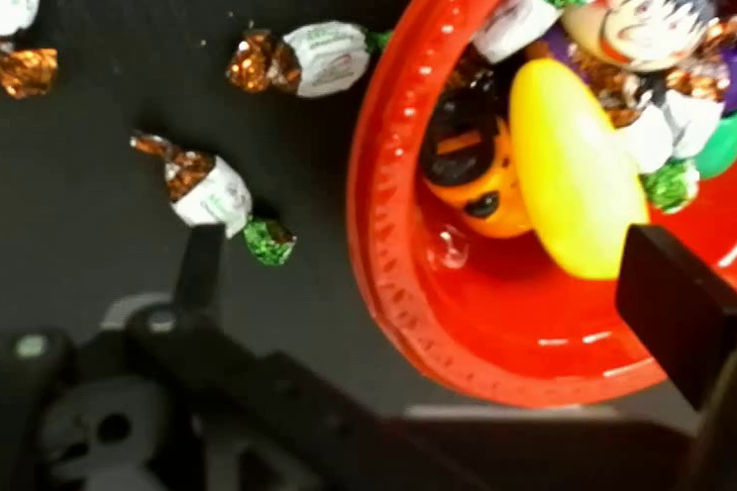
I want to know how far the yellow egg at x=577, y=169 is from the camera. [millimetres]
The depth is 187 mm.
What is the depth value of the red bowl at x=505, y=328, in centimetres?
Roughly 22.6 cm from the viewpoint.
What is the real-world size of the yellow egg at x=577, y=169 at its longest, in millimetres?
Estimated 63 mm.
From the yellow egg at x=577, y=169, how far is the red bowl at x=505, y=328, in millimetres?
Looks like 63 mm.
